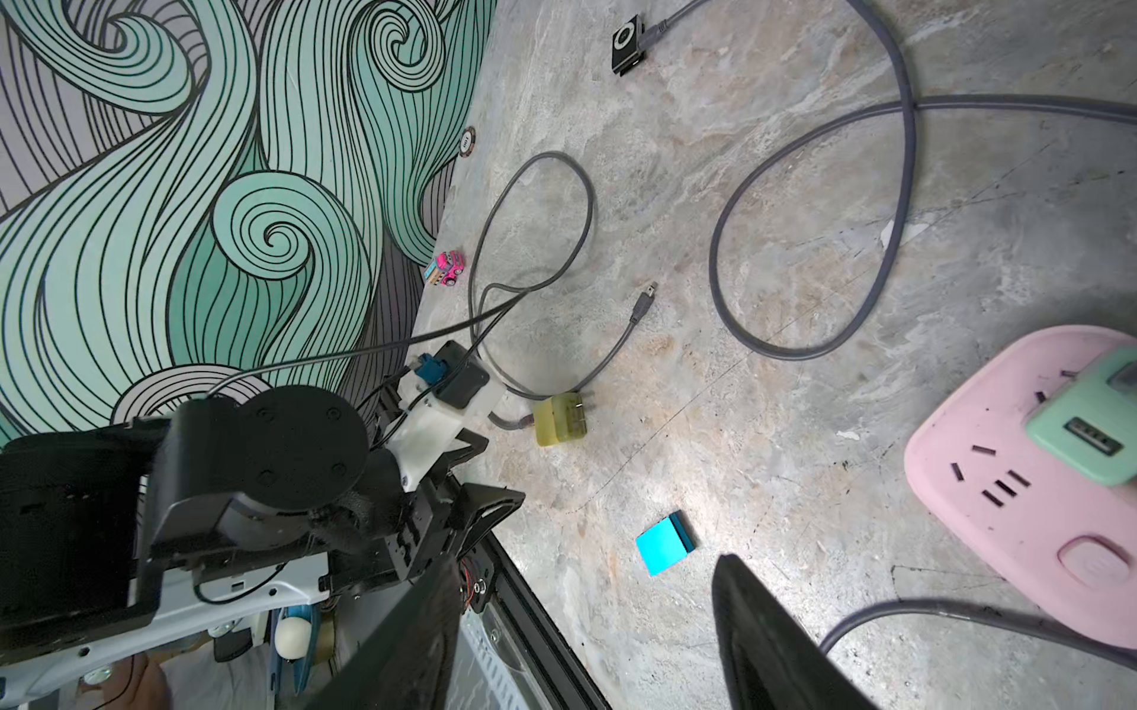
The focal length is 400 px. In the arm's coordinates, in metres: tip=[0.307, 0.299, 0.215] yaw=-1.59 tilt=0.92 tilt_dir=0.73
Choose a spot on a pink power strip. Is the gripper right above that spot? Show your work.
Pink power strip: at (1048, 526)
Spot straight below the gripper: (807, 483)
Gap right in the picture: about 0.095 m
Gap up in the picture: about -0.003 m
Picture right, in the arm's axes = (cos(yaw), sin(yaw)) = (cos(-1.59), sin(-1.59)) = (-0.019, -1.000)
Picture up, in the arm's axes = (-sin(yaw), cos(yaw)) = (1.000, -0.019)
Move = gap right * picture right + gap up * picture up = 0.095 * (-0.019, -1.000) + (-0.003) * (1.000, -0.019) = (-0.005, -0.095) m
Target = tip + move = (0.307, 0.299) + (-0.005, -0.095) = (0.302, 0.204) m
Length of the move = sqrt((-0.005)^2 + (-0.095)^2) = 0.095 m
Lined up (within 0.02 m)? 0.095 >= 0.02, so no
